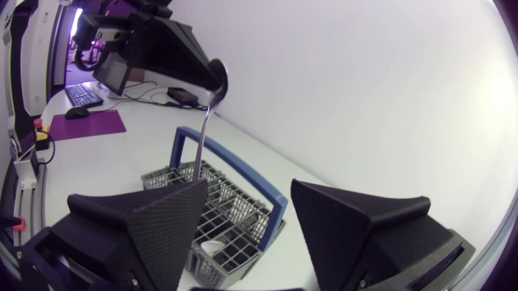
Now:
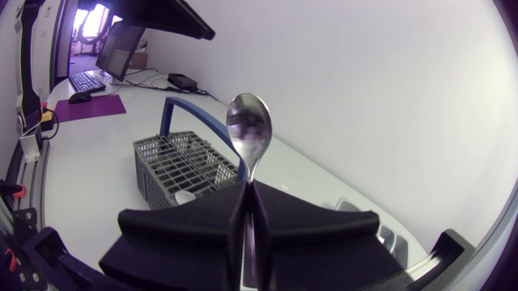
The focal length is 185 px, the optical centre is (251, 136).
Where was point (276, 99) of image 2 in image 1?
[282, 117]
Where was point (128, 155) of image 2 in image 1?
[133, 181]
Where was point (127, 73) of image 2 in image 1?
[125, 87]
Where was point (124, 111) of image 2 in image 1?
[124, 130]
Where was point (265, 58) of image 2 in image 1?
[269, 74]
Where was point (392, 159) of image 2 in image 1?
[398, 175]
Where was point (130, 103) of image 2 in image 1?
[130, 120]
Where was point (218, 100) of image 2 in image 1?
[220, 116]
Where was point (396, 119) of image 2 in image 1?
[404, 136]
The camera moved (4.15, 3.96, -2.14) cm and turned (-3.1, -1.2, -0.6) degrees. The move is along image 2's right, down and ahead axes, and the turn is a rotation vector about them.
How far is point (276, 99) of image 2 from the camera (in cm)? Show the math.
Match in image 1: (282, 117)
Lens distortion: small
Without the rotation = (282, 117) rotated by (3.1, 1.2, 0.6) degrees = (286, 107)
Parallax in x = 286 - 276 = 10 px
Pixels from centre = 286 - 251 = 35 px
Depth = (focal length * move right - pixels from centre * move ahead) / parallax = (185 * 4.15 - 35 * (-2.14)) / 10 = (767.75 - (-74.9)) / 10 = 842.65 / 10 = 84.3 cm
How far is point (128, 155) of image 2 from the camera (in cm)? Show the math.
Match in image 1: (133, 181)
Lens distortion: too large to triangulate
Estimated depth ~ 42.1 cm
